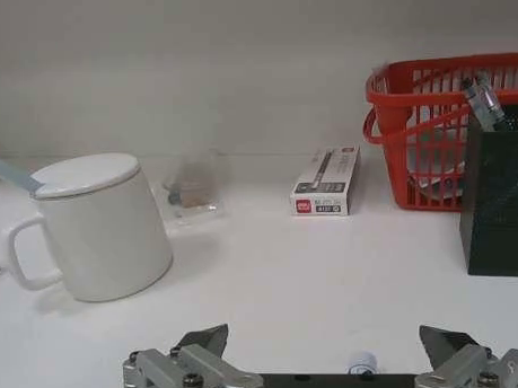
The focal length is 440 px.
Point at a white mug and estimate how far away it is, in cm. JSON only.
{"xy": [98, 219], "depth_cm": 32.1}
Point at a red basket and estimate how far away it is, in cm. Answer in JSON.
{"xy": [419, 112], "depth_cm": 36.5}
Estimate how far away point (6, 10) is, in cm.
62.5
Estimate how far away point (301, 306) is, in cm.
32.0
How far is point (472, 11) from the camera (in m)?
0.473
